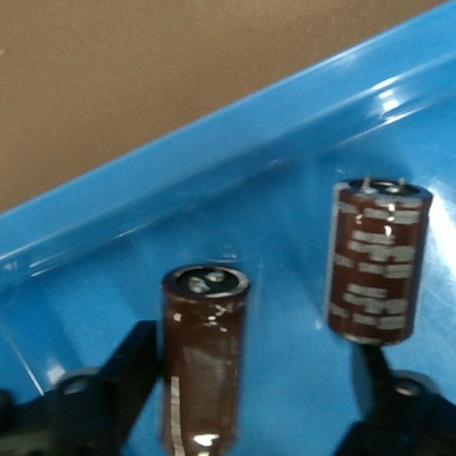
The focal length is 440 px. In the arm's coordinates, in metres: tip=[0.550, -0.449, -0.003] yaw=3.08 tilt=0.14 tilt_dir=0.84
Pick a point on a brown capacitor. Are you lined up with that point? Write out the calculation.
Brown capacitor: at (204, 350)
Spot straight below the gripper: (254, 355)
Gap right in the picture ~ -0.010 m
Gap up in the picture ~ 0.019 m
Picture right, in the arm's axes = (cos(yaw), sin(yaw)) = (cos(3.08), sin(3.08)) = (-0.998, 0.062)
Picture up, in the arm's axes = (-sin(yaw), cos(yaw)) = (-0.062, -0.998)
Move = gap right * picture right + gap up * picture up = -0.010 * (-0.998, 0.062) + 0.019 * (-0.062, -0.998) = (0.009, -0.020) m
New position = tip + move = (0.550, -0.449) + (0.009, -0.020) = (0.559, -0.469) m
Distance to move = sqrt(0.009**2 + (-0.020)**2) = 0.022 m
Lined up (within 0.02 m)? 0.022 >= 0.02, so no
